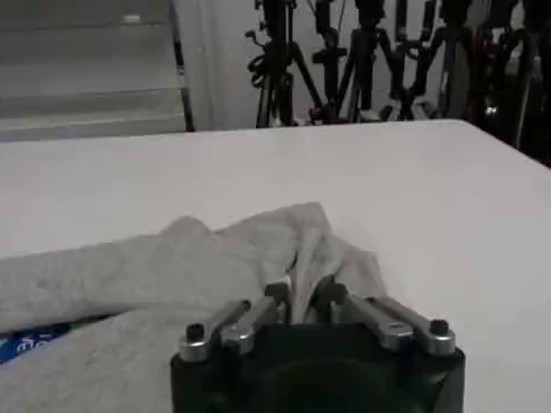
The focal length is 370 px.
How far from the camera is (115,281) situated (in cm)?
25.1

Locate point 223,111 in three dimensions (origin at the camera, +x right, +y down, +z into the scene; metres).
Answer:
(-0.197, -0.363, 1.449)

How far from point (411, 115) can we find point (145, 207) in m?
1.06

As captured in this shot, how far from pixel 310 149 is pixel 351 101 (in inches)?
27.20

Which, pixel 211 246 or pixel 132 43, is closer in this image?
pixel 211 246

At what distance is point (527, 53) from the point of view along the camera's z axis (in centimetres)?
109.2

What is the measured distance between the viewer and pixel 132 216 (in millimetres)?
360

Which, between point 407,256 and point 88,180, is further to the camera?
point 88,180

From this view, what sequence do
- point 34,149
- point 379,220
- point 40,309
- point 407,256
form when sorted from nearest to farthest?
point 40,309 < point 407,256 < point 379,220 < point 34,149

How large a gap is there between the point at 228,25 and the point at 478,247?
1.34m

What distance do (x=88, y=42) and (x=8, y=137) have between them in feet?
1.50

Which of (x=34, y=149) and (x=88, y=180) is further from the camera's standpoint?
(x=34, y=149)

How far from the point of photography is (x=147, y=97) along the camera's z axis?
47.17 inches

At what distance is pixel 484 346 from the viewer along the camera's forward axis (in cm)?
19.4

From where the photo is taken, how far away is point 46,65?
49.09 inches

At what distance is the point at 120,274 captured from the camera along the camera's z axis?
257 mm

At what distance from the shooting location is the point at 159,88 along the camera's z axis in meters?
1.30

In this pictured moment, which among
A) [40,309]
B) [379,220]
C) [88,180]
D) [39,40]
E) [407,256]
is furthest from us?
[39,40]

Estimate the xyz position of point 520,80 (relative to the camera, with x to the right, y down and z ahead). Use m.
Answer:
(0.763, -0.394, 1.116)

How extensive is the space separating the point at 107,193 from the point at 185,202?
99 millimetres

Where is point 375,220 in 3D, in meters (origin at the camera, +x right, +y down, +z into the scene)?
(0.087, 0.012, 0.320)

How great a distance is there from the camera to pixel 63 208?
0.39 metres

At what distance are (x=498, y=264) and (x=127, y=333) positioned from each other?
24.6cm
